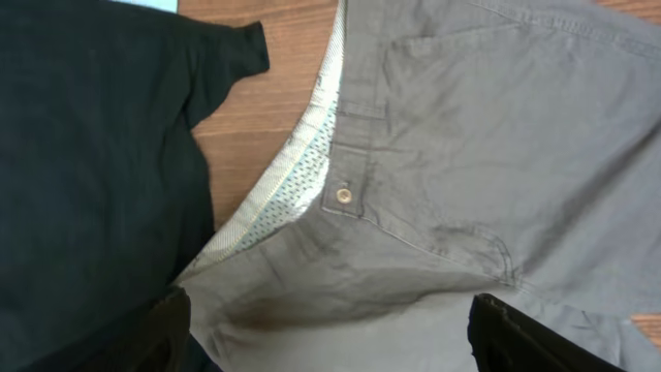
**Question:** How far does the hand need to go straight ahead to be even with the button?
Options: 110mm | 163mm | 242mm
**Answer:** 242mm

**Question:** what's the forward distance to the grey cloth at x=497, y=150 from the fingertips along the approach axis
Options: 797mm | 465mm | 271mm
**Answer:** 271mm

**Question:** What's the left-right separation from the fingertips to the grey cloth?
Options: 178mm to the right | 178mm to the left
**Answer:** 178mm to the right

